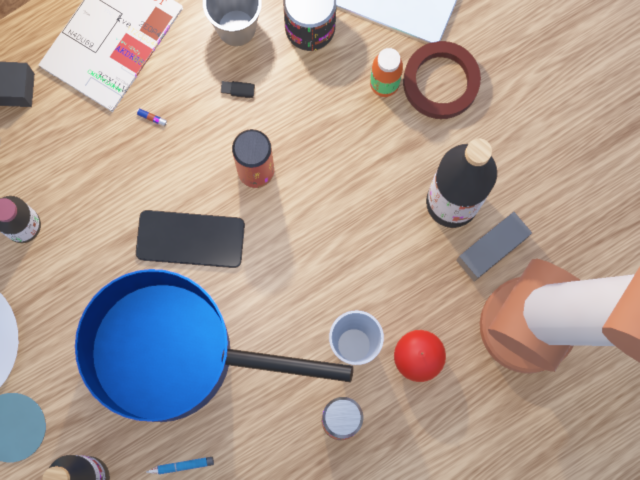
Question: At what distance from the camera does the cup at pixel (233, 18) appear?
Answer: Depth: 6.2 feet.

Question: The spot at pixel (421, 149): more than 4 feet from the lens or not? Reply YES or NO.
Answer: YES

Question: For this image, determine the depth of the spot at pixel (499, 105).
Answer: 6.1 feet, roughly.

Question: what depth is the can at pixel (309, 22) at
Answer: It's about 5.8 feet away.

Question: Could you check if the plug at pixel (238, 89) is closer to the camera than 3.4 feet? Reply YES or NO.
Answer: NO

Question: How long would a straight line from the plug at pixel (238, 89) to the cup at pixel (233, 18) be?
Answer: roughly 0.4 feet

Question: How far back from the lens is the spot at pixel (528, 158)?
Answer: 6.1 feet.

